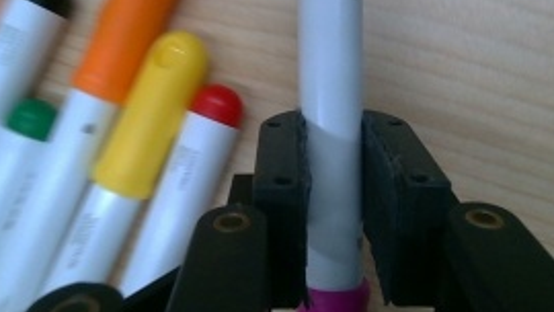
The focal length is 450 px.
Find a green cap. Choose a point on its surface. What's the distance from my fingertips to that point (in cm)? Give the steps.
Where the fingertips would meet: at (328, 141), depth ≈ 11.2 cm
Green cap: at (31, 118), depth ≈ 12.6 cm
Ahead = object depth - fingertip depth = 12.6 - 11.2 = 1.4 cm
Right of the fingertips ≈ -8.3 cm
Down from the fingertips ≈ -0.6 cm
Distance = √(ahead² + right² + down²) = √(1.4² + (-8.3)² + (-0.6)²) = 8.4 cm
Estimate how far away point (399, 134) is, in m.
0.09
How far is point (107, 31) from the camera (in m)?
0.12
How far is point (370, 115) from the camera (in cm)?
9.5
